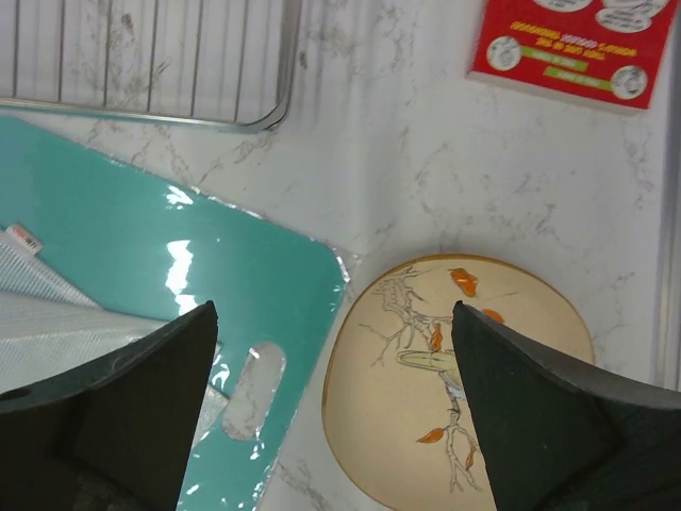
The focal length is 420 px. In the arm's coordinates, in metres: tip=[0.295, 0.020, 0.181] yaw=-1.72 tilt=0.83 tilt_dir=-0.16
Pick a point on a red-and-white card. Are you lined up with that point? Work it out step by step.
Red-and-white card: at (565, 43)
Where the gripper would land if lowered vertically: (332, 275)
Error right in the image: about 0.165 m
Error up in the image: about 0.164 m
Image right, in the arm's axes = (cos(yaw), sin(yaw)) = (cos(-1.72), sin(-1.72)) = (-0.149, -0.989)
Image up, in the arm's axes = (-sin(yaw), cos(yaw)) = (0.989, -0.149)
Move = error right * image right + error up * image up = 0.165 * (-0.149, -0.989) + 0.164 * (0.989, -0.149) = (0.138, -0.188) m
Target = tip + move = (0.295, 0.020) + (0.138, -0.188) = (0.433, -0.168) m
Distance to move = sqrt(0.138^2 + (-0.188)^2) = 0.233 m
Lined up (within 0.02 m)? 0.233 >= 0.02, so no
